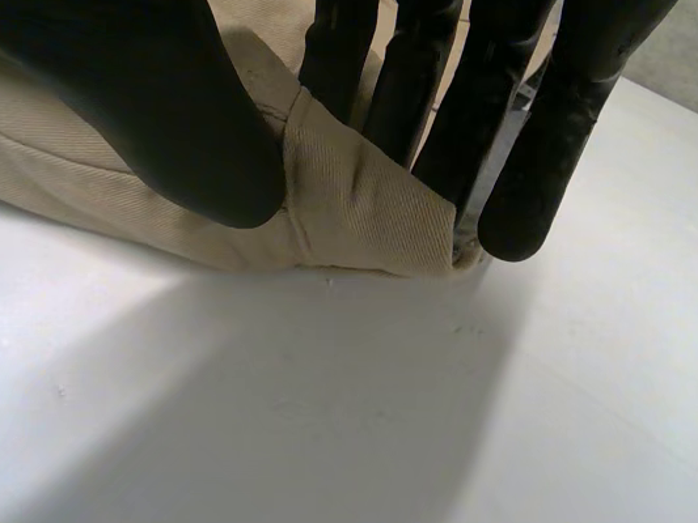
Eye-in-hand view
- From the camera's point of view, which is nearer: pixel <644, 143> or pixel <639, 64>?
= pixel <644, 143>
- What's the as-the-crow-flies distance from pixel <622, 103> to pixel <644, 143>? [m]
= 0.082
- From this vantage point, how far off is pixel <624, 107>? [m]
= 0.504
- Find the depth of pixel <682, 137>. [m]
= 0.484
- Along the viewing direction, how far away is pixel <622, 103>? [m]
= 0.510
